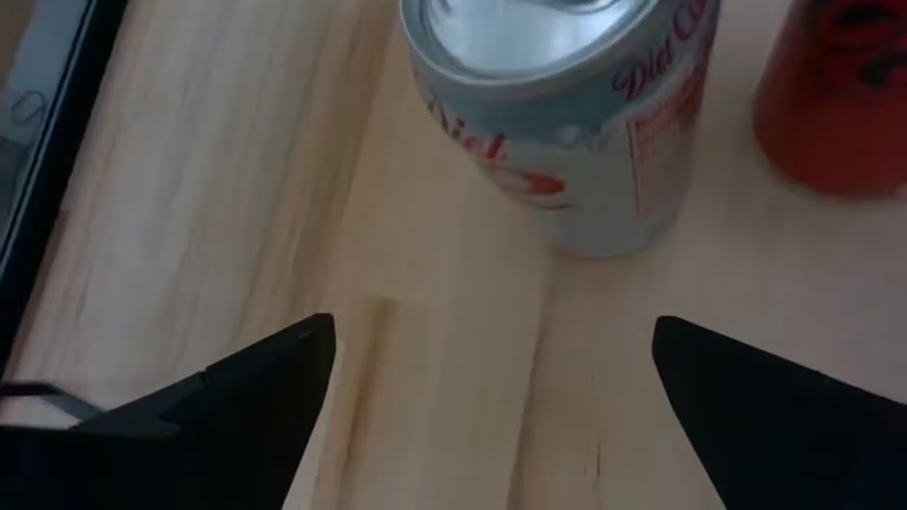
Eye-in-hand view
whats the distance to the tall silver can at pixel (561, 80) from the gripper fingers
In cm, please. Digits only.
5.9
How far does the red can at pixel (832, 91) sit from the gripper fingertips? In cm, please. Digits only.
10.7
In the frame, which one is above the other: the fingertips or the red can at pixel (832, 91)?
the red can at pixel (832, 91)
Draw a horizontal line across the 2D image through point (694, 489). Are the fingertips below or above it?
above
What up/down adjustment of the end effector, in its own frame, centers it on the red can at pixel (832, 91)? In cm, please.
up 5.6
